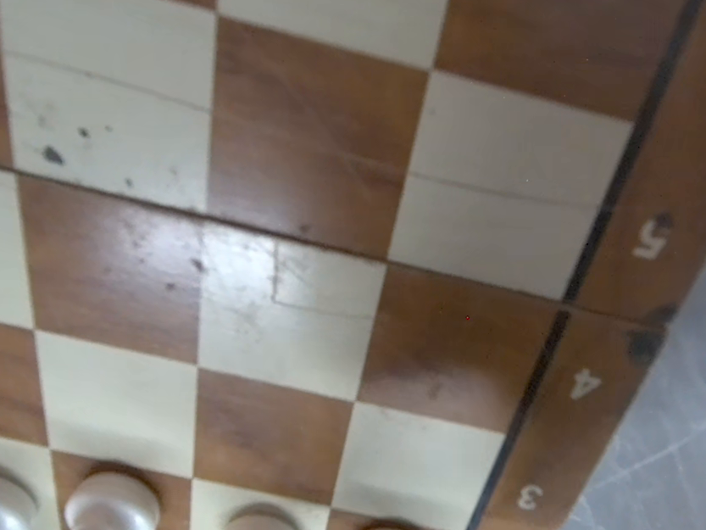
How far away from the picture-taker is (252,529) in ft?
0.351

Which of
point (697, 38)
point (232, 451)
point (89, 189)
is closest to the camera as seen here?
point (697, 38)

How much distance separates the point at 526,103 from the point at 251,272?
0.143 ft

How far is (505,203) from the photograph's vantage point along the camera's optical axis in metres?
0.074

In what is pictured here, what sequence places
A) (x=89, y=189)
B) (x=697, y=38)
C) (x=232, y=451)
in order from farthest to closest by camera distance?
(x=232, y=451) > (x=89, y=189) > (x=697, y=38)

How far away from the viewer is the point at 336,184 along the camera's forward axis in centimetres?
7.6

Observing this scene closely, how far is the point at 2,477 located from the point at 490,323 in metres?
0.095

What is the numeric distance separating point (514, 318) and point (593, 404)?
20 millimetres

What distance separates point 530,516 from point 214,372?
6.1cm

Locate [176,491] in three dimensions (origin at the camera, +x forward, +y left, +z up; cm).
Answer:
(10.9, 3.2, -3.9)

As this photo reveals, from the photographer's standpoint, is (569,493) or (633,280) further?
(569,493)

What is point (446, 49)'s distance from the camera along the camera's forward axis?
0.217ft

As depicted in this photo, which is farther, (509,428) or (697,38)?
(509,428)

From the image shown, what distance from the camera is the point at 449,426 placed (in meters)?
0.093

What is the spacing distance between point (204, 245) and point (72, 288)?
0.023 meters

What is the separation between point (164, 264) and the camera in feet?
0.280

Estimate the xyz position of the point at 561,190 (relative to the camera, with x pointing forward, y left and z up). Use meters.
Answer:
(0.072, -0.027, 0.009)

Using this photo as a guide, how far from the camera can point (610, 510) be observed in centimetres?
12.0

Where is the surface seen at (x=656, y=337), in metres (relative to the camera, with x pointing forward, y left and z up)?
(0.080, -0.045, -0.010)

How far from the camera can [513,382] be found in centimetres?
8.7

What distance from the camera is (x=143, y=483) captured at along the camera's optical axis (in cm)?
10.9

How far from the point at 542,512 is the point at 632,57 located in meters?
0.074

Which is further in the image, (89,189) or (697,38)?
(89,189)
